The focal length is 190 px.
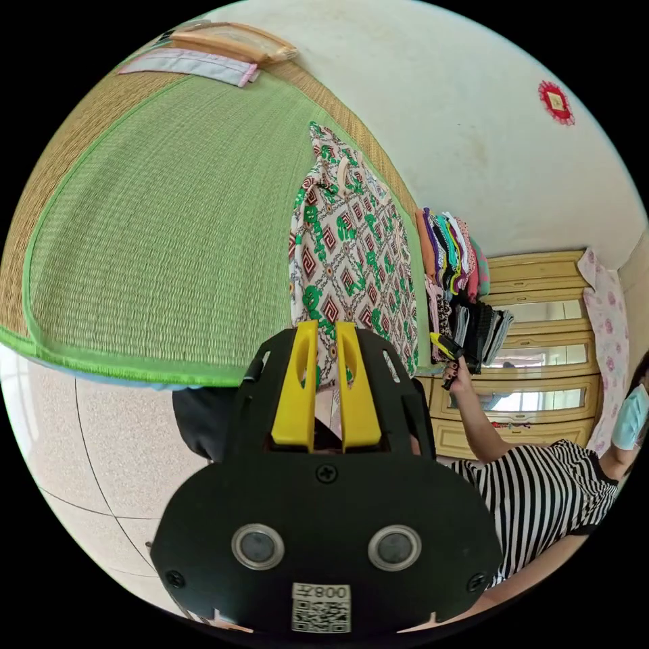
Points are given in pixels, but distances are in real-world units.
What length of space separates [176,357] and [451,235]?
150.9 cm

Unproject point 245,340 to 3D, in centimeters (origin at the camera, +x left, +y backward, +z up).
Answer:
(12.6, -27.7, -1.8)

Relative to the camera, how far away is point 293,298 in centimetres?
34.8

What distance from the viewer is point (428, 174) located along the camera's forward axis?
3.164 feet

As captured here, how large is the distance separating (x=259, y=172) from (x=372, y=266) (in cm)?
44.0

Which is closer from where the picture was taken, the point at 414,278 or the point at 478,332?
the point at 414,278

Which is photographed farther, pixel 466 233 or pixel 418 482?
pixel 466 233

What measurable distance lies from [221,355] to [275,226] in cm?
26.2

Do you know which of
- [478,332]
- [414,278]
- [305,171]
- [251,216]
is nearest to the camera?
[251,216]

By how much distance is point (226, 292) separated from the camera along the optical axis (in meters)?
0.26

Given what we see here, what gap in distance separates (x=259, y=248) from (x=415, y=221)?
1.29 m

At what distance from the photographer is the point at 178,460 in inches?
26.61

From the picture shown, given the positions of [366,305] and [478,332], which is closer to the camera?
[366,305]

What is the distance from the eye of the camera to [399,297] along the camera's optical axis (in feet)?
2.49

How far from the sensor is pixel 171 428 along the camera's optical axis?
689 mm

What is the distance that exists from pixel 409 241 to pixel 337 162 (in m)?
0.65

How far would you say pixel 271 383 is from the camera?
80mm

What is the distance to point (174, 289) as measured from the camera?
0.20m

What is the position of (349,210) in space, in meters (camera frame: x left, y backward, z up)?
(-0.073, -0.535, 0.372)

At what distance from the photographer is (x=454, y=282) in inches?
47.32

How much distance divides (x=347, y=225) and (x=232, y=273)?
0.39m

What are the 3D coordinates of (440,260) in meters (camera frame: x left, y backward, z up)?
(-0.761, -1.101, 0.455)

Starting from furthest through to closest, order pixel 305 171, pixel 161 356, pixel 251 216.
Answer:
pixel 305 171
pixel 251 216
pixel 161 356
